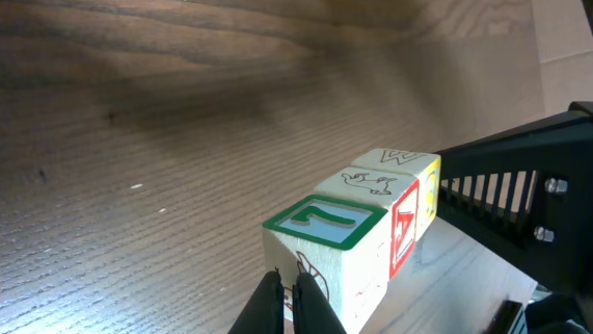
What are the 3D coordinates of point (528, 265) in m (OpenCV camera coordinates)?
(0.096, 0.041, 0.140)

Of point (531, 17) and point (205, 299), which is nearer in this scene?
point (205, 299)

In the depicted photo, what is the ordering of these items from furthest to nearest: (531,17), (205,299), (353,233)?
(531,17), (205,299), (353,233)

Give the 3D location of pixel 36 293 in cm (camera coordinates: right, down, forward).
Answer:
(-10.9, 5.3, 13.6)

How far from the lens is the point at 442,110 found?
15.68 inches

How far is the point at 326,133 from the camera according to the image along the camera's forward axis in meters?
0.261

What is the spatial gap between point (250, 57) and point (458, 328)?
0.393 metres

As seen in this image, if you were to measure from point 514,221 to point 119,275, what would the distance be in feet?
0.600

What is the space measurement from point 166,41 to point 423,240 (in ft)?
0.998

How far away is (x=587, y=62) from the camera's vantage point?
0.681m

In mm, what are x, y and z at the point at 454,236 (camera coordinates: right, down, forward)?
(188, 83, 405)

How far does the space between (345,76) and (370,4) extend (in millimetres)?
84

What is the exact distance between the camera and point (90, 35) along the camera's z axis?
0.506 ft

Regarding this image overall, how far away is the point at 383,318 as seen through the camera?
301mm

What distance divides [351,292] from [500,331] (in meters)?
0.496

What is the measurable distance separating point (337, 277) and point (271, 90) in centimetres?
16.1

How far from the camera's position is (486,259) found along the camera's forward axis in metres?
0.470

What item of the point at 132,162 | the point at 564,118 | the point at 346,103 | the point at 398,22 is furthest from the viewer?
the point at 398,22

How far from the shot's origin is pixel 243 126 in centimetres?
21.0

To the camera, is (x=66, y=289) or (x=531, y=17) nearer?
(x=66, y=289)

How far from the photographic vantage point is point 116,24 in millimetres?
162

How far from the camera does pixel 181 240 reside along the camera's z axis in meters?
0.179

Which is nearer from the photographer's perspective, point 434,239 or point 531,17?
point 434,239
